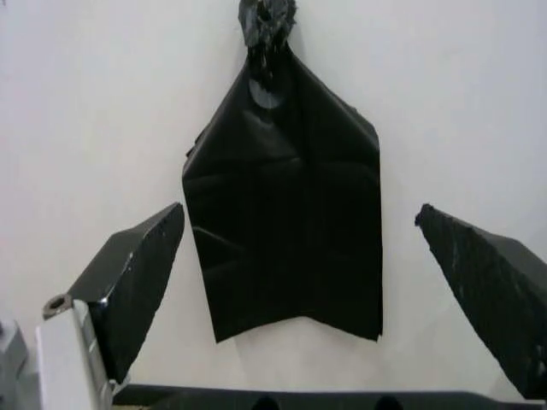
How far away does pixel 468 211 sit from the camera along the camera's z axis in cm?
42.2

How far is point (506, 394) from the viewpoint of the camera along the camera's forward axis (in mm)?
508

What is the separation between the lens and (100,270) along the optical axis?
0.079 metres

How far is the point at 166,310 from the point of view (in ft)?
1.927

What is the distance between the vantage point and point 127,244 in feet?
0.286

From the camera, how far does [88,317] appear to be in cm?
6.8

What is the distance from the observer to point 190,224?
508 millimetres

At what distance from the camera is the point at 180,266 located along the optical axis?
0.546 meters

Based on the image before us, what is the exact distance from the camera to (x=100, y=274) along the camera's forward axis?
77 mm
